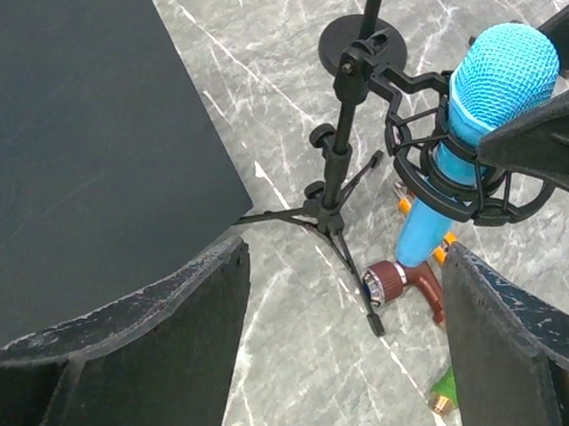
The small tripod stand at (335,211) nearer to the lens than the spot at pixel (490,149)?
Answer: no
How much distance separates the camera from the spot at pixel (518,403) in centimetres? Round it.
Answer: 7 cm
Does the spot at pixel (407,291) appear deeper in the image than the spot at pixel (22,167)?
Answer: yes
